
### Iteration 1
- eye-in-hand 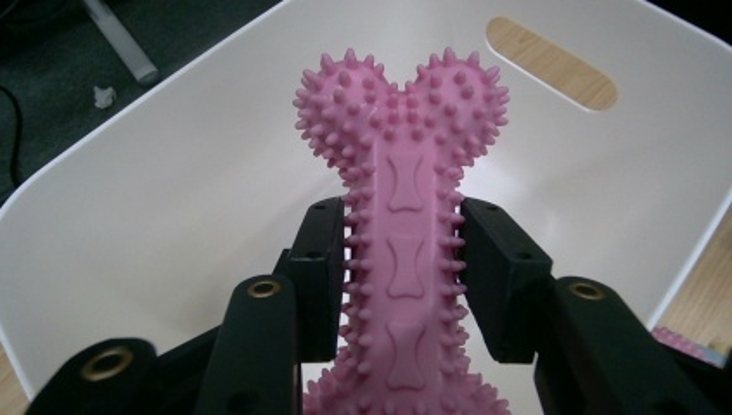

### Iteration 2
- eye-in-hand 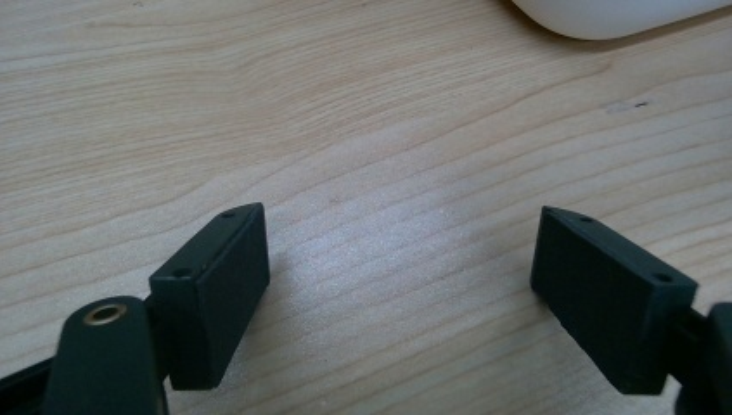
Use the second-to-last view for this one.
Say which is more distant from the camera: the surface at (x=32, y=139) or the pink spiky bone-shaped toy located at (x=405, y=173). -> The surface at (x=32, y=139).
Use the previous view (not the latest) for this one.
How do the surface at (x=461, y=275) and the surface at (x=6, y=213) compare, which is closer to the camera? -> The surface at (x=461, y=275).
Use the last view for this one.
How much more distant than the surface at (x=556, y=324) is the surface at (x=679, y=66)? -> 4.7 cm.
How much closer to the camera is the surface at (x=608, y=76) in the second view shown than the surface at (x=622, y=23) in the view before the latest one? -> 2.7 cm.
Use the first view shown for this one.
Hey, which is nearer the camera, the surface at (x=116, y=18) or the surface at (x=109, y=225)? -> The surface at (x=109, y=225).
